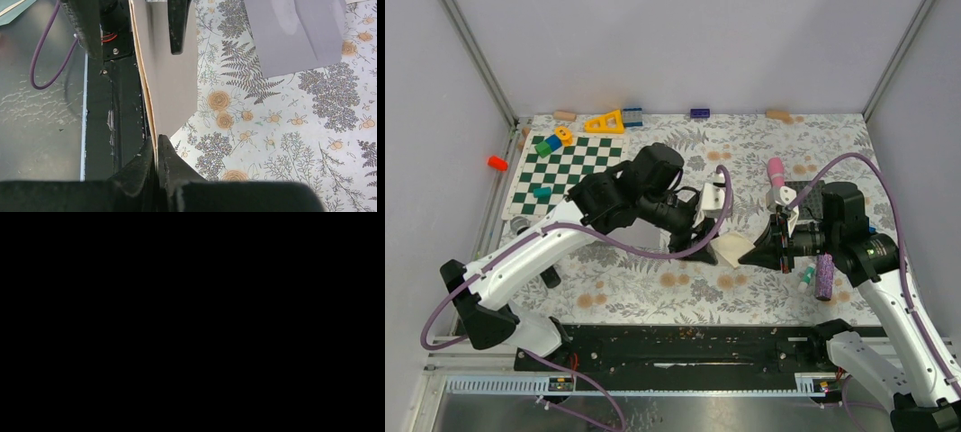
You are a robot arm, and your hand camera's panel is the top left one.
Would you say the grey-lavender envelope at pixel (291, 22) is less than 30 centimeters from the gripper's fingertips? Answer yes or no.
No.

